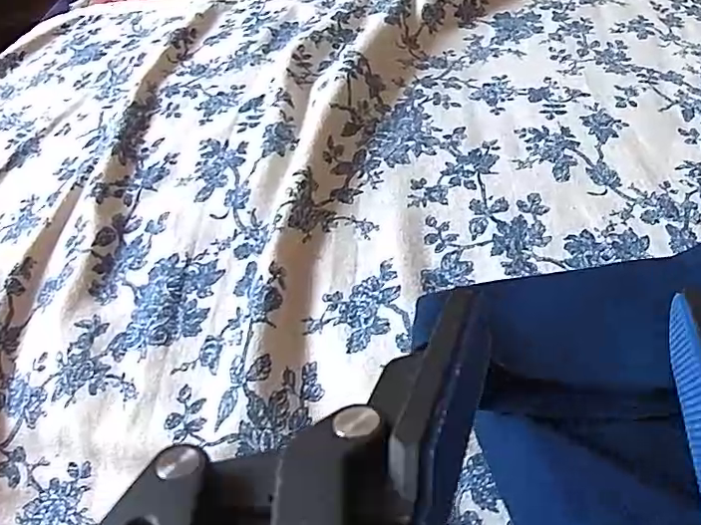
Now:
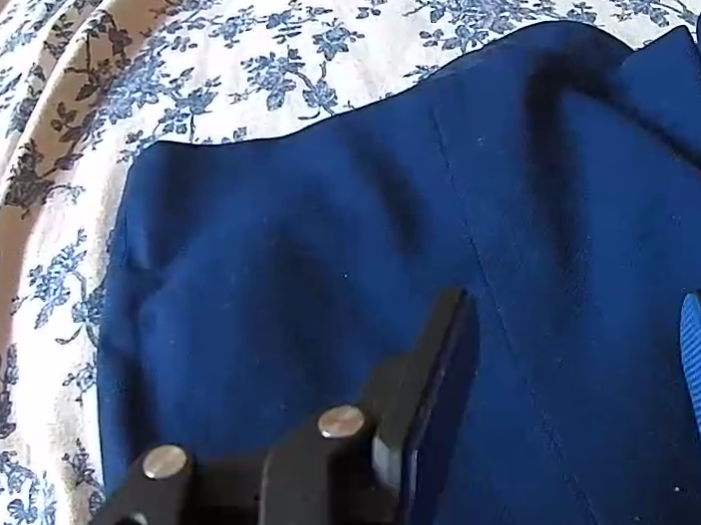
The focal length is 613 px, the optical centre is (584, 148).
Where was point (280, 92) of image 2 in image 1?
[564, 166]
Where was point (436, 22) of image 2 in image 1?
[689, 121]
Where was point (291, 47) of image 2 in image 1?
[562, 124]
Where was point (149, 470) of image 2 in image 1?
on the gripper
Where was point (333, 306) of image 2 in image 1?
hidden
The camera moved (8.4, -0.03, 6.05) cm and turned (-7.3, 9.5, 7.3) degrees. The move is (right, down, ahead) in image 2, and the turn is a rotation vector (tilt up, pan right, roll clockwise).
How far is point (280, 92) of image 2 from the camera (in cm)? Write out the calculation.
Same point in image 1: (564, 166)
Lens distortion: too large to triangulate
Depth by eye ≈ 28.2 cm
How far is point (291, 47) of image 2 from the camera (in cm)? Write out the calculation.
Same point in image 1: (562, 124)
Lens distortion: too large to triangulate
Depth by eye ≈ 31.6 cm
